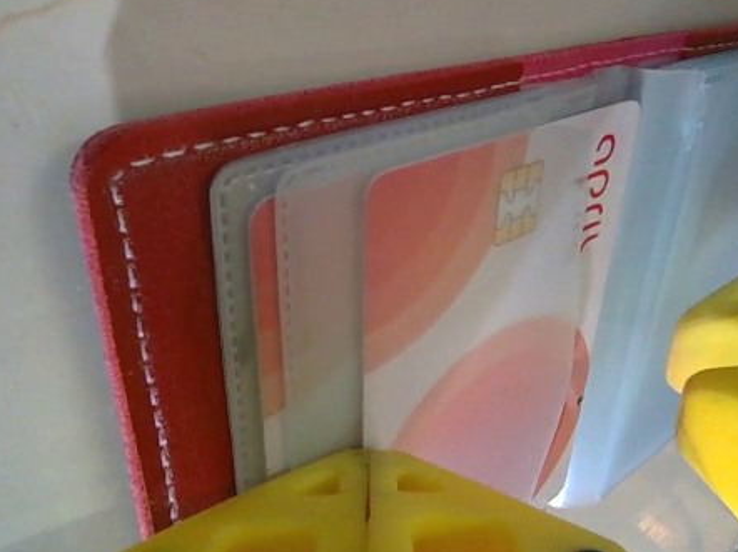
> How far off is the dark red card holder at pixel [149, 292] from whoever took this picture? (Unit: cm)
Roughly 6.5 cm.
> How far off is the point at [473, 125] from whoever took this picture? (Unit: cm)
Roughly 8.1 cm.
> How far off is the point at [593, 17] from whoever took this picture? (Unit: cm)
Roughly 9.6 cm.
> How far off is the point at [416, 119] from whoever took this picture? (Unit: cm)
Roughly 7.8 cm.
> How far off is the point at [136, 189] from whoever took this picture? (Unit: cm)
Roughly 6.0 cm.
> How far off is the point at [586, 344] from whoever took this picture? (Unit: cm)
Roughly 11.7 cm.
